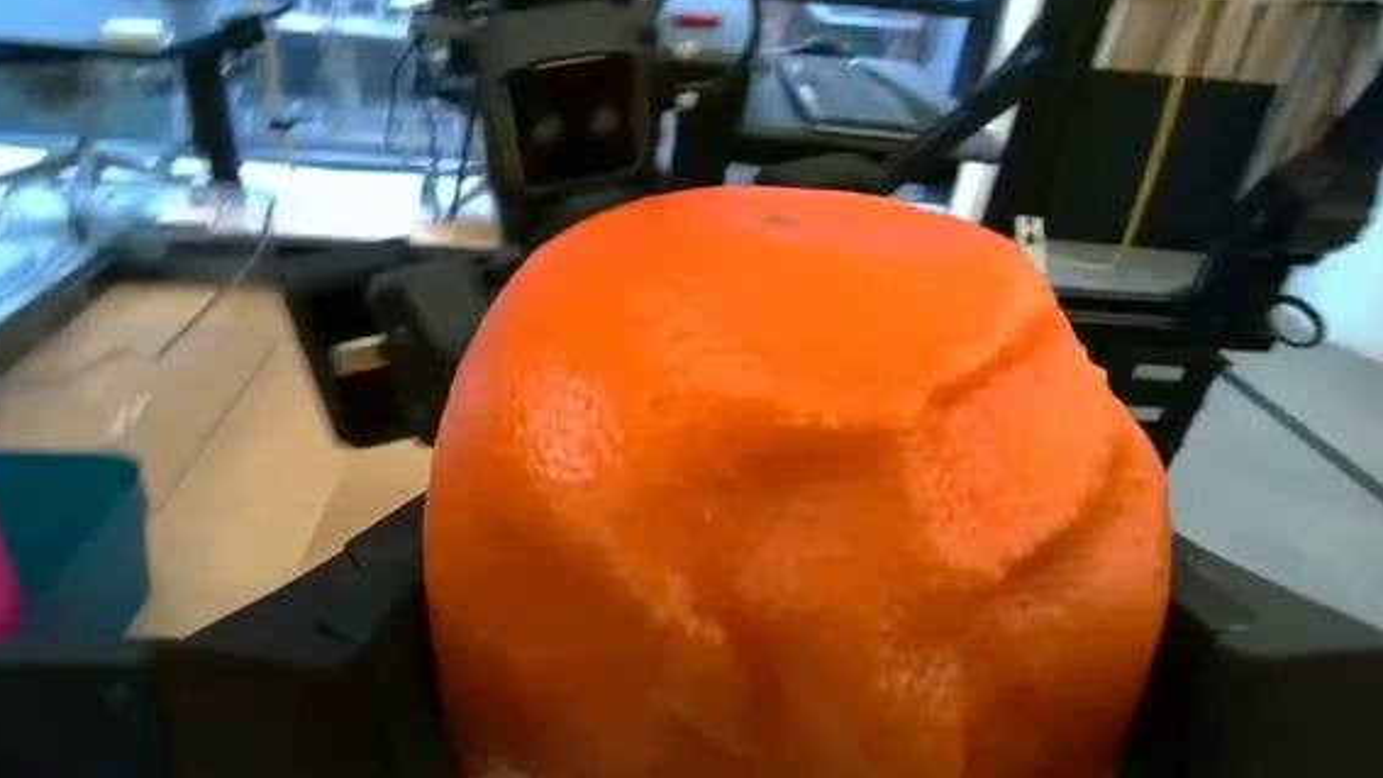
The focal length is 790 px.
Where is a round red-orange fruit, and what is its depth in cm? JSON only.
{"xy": [798, 523], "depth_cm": 6.1}
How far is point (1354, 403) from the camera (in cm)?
241.2
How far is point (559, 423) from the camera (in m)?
0.065
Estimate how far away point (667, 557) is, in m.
0.061
